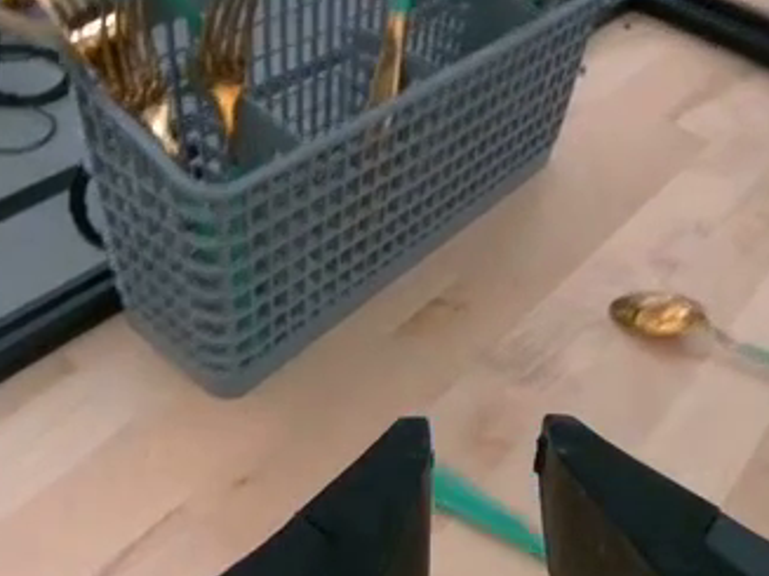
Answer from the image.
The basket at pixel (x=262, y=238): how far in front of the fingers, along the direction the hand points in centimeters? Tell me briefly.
21.7 centimetres in the pointing direction.
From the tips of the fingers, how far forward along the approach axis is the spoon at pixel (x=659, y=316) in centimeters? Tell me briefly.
Around 31.9 centimetres to go.
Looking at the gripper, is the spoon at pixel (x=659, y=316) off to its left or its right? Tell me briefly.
Right, as far as I can tell.
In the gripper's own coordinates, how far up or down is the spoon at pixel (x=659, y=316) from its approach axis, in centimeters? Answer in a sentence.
It's 9.0 centimetres down in the gripper's frame.
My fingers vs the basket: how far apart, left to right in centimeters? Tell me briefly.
Looks like 7.8 centimetres to the left.
